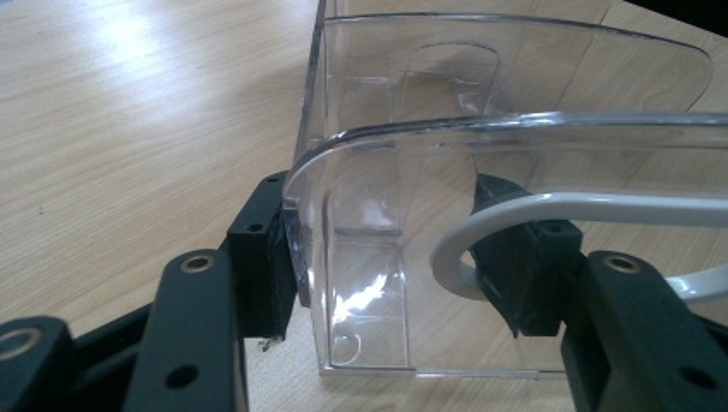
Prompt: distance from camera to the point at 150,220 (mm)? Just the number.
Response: 215

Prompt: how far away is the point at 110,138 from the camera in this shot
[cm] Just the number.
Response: 25.5

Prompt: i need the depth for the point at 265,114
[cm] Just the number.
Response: 28.0

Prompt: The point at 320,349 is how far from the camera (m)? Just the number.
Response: 0.174

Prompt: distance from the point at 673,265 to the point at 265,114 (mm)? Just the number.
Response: 285

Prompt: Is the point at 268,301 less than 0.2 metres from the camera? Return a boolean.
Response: true

